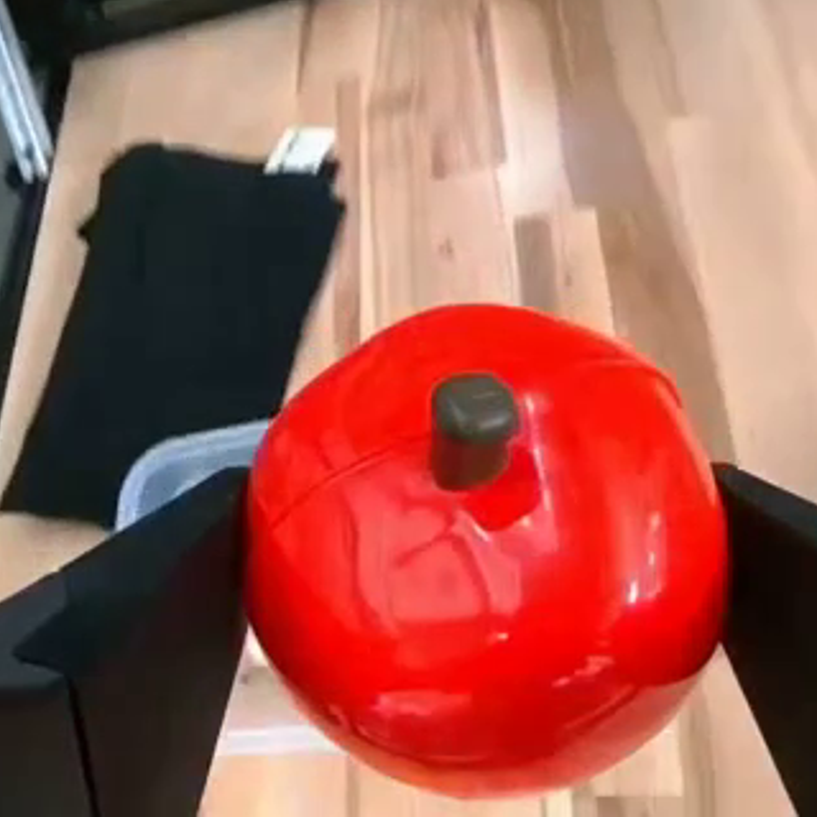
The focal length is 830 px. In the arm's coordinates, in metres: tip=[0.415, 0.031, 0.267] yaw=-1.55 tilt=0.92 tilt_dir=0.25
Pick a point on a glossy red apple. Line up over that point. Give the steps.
Glossy red apple: at (481, 539)
Spot straight below the gripper: (484, 501)
Gap right in the image: about 0.004 m
Gap up in the image: about -0.013 m
Image right, in the arm's axes = (cos(yaw), sin(yaw)) = (cos(-1.55), sin(-1.55)) = (0.021, -1.000)
Image up, in the arm's axes = (-sin(yaw), cos(yaw)) = (1.000, 0.021)
Move = gap right * image right + gap up * image up = 0.004 * (0.021, -1.000) + (-0.013) * (1.000, 0.021) = (-0.013, -0.004) m
Target = tip + move = (0.415, 0.031) + (-0.013, -0.004) = (0.402, 0.027) m
Distance to move = sqrt((-0.013)^2 + (-0.004)^2) = 0.014 m
Lined up before the move (within 0.02 m)? 0.014 < 0.02, so yes
